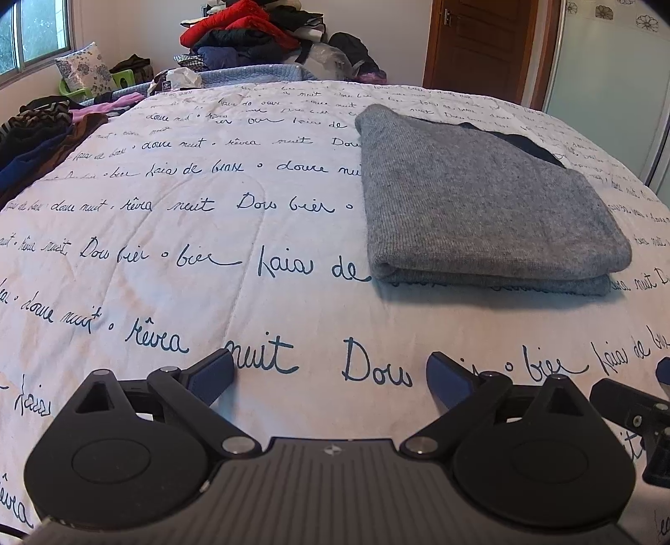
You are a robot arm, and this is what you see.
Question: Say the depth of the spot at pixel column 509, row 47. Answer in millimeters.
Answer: Maybe 1695 mm.

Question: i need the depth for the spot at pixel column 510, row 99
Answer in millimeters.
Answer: Roughly 2039 mm.

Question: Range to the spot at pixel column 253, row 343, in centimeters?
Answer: Estimated at 15.1 cm.

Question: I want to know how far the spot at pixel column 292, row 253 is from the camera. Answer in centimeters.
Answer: Roughly 20.0 cm from the viewpoint.

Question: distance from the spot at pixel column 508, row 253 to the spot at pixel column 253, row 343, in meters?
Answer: About 0.149 m.

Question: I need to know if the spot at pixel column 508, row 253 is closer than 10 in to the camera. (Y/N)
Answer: Y.

